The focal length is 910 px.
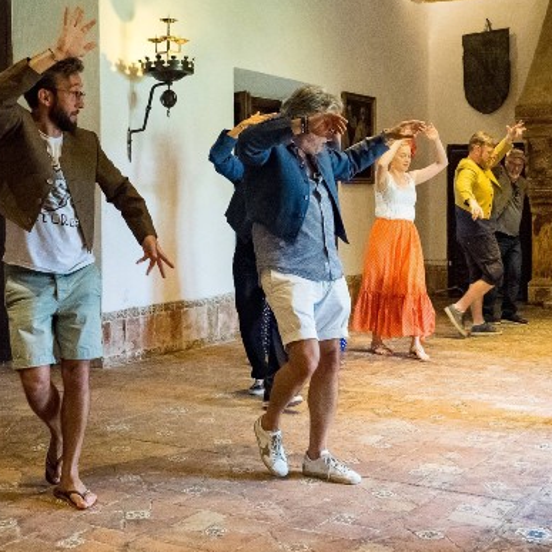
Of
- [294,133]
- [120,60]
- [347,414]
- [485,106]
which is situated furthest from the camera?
[485,106]

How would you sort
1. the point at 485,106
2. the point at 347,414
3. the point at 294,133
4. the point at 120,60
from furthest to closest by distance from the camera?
1. the point at 485,106
2. the point at 120,60
3. the point at 347,414
4. the point at 294,133

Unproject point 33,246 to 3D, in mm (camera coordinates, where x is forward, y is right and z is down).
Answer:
(3405, -901, -112)

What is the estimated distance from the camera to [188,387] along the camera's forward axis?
6.03 metres

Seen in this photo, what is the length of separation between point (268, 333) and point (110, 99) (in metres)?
2.57

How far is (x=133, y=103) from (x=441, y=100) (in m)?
5.78

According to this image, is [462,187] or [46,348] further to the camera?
[462,187]

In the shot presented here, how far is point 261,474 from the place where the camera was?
400cm

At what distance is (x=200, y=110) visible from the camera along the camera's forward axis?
25.2 feet

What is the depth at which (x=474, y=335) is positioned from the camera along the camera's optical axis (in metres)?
8.20

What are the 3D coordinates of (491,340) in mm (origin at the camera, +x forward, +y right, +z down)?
(7942, 1883, 561)

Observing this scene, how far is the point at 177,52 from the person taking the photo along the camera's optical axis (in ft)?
23.0

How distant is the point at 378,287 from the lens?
7.13 metres

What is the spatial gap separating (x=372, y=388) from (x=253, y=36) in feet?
12.6

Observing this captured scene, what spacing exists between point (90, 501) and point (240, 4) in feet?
18.4

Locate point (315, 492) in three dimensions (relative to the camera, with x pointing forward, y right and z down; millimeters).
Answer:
(3713, 162, 880)

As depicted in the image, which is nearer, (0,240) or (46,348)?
(46,348)

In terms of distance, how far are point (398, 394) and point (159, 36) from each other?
3.45 m

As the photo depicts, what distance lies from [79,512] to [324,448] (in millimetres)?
1052

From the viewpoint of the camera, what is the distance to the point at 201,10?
7620 millimetres

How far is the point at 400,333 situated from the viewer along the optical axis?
23.0 ft

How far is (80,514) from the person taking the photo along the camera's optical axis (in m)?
3.49

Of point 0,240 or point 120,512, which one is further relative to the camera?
point 0,240
